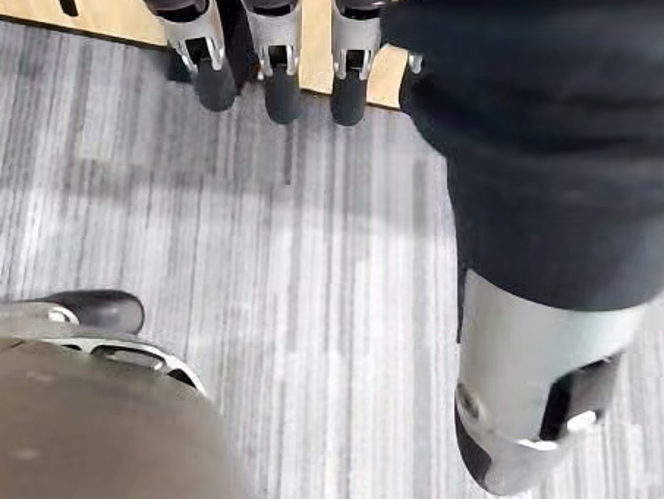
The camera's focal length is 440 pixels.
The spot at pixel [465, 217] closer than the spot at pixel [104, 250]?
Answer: yes
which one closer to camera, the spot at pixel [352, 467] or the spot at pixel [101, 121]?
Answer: the spot at pixel [101, 121]
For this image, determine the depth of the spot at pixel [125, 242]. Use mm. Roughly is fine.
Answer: 562 mm
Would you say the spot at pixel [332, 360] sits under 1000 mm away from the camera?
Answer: yes
